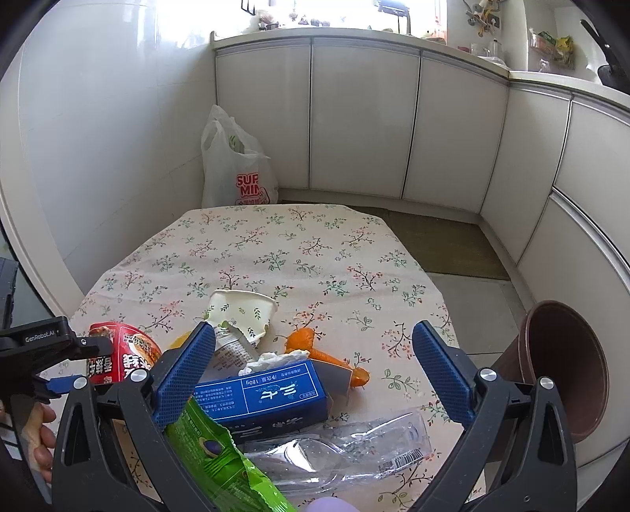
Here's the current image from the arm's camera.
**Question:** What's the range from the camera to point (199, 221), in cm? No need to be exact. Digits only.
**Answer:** 49

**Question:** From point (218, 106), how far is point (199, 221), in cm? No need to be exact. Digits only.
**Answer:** 57

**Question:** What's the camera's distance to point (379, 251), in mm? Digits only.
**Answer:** 413

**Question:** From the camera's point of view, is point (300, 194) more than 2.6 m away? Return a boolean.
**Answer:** False

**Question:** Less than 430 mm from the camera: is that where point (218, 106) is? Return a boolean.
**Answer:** False

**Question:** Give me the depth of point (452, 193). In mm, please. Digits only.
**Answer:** 923

